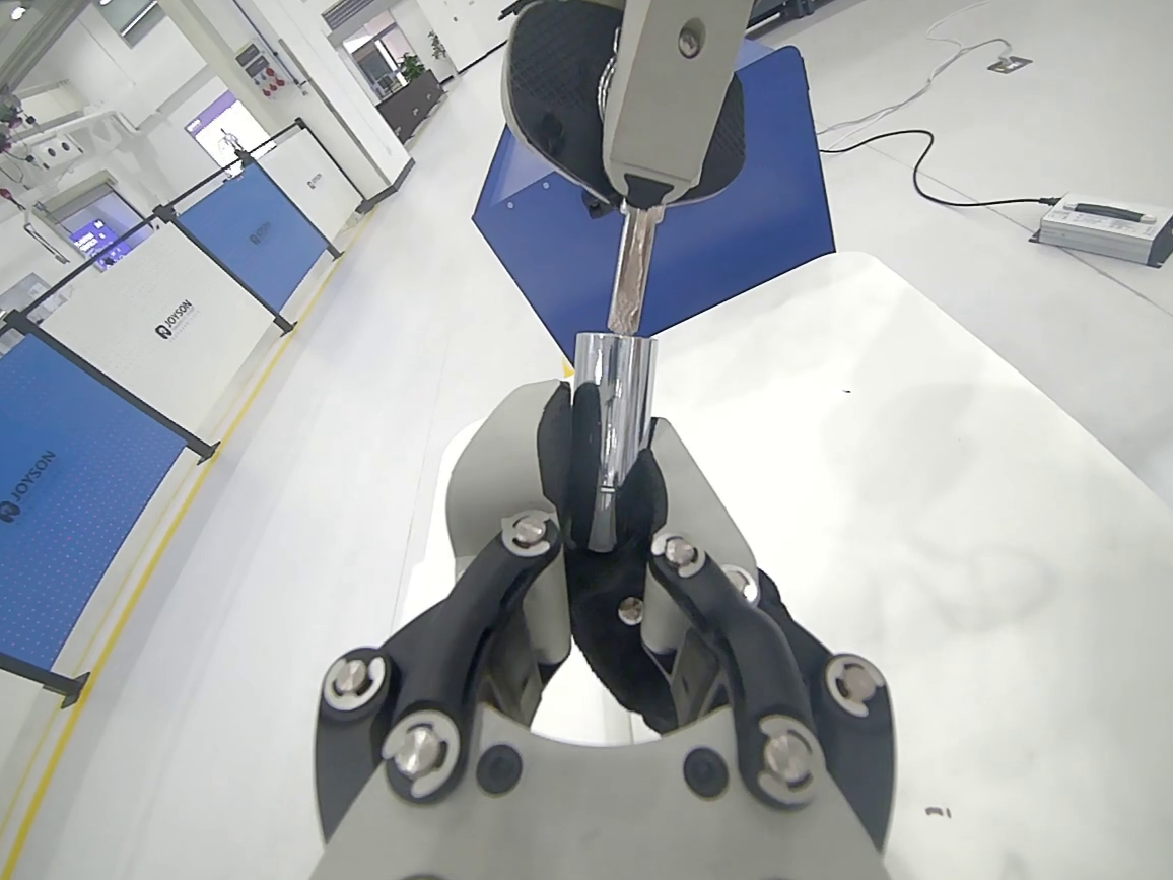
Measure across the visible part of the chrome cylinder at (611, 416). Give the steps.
Real size ~ 4.8 cm
Endpoints: (604, 552), (616, 334)
Size in pixels = sqrt((616 - 604)**2 + (552 - 334)**2) = 218 px
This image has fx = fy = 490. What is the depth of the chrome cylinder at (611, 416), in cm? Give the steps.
Depth = focal length * real size / size in pixels = 490 * 4.8 / 218 = 10.8 cm
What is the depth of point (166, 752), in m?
1.43
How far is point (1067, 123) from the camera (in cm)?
147.1
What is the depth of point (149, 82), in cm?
449.4
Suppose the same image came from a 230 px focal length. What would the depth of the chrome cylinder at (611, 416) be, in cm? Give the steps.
Depth = focal length * real size / size in pixels = 230 * 4.8 / 218 = 5.1 cm
